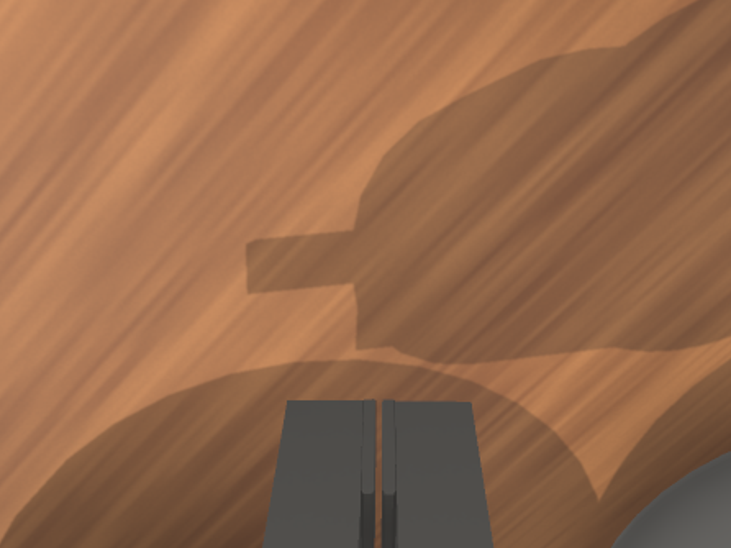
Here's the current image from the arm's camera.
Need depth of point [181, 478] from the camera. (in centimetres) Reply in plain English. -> It's about 15.5 cm away.
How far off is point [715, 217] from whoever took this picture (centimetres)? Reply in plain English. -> The camera is 14.3 cm from point [715, 217].
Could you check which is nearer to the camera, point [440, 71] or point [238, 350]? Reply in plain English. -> Closer: point [440, 71]
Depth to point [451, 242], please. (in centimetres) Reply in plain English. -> It's about 13.7 cm away.
